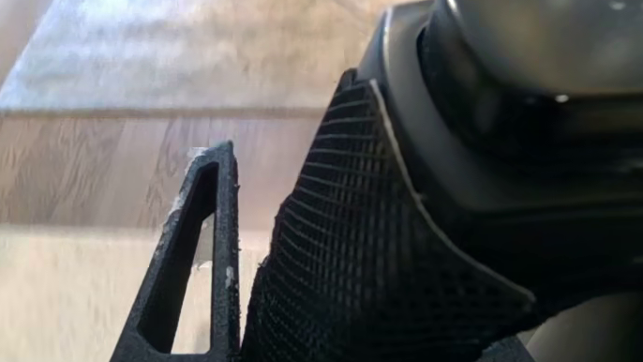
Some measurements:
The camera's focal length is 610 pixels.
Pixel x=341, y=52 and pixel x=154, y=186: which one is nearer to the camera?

Pixel x=154, y=186 is closest.

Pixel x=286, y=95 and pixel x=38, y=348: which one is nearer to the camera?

Pixel x=38, y=348 is closest.

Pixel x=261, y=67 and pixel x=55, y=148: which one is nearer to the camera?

Pixel x=55, y=148 is closest.

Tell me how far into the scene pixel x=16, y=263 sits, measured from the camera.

Looks like 0.36 m.

